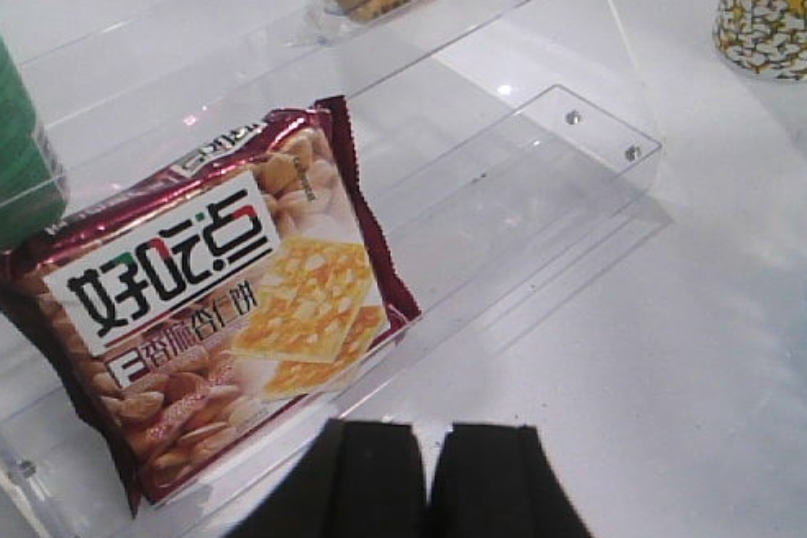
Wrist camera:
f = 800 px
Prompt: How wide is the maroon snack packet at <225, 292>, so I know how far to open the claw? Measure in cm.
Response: about 13.4 cm

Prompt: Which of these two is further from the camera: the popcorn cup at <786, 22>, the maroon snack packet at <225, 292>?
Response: the popcorn cup

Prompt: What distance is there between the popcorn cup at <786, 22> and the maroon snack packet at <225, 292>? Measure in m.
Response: about 0.381 m

